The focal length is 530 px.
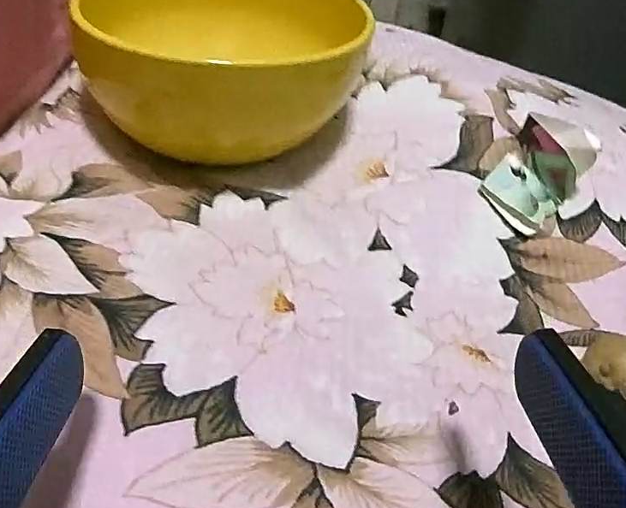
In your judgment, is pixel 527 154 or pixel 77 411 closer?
pixel 77 411

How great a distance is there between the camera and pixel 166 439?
133 millimetres

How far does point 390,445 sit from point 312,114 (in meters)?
0.131

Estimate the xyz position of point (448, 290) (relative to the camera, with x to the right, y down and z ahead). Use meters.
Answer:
(0.053, 0.015, 0.204)

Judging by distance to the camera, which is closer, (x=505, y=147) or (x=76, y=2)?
(x=76, y=2)

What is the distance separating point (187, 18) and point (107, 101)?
9.9cm

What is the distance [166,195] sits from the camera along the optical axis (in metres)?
0.206

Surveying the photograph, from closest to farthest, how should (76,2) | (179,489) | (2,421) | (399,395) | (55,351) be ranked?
(2,421)
(55,351)
(179,489)
(399,395)
(76,2)

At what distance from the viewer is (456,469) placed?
5.47 inches

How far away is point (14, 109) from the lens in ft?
0.714

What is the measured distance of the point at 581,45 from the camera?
0.984 metres

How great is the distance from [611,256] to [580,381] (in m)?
0.161

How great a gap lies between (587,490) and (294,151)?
20.1cm

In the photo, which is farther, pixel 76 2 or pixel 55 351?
pixel 76 2

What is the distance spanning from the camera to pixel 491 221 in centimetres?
22.7

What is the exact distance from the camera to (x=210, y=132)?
19.4 cm

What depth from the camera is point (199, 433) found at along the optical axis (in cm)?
13.7

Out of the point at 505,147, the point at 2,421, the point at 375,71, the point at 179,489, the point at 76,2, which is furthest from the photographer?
the point at 375,71

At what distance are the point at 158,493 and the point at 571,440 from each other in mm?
96

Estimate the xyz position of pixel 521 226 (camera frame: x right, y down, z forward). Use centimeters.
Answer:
(9.4, -1.1, 22.4)

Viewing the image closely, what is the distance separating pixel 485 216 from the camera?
0.228m

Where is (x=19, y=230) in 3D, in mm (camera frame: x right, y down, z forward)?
(-104, -6, 166)

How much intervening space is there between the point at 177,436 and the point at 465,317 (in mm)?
115
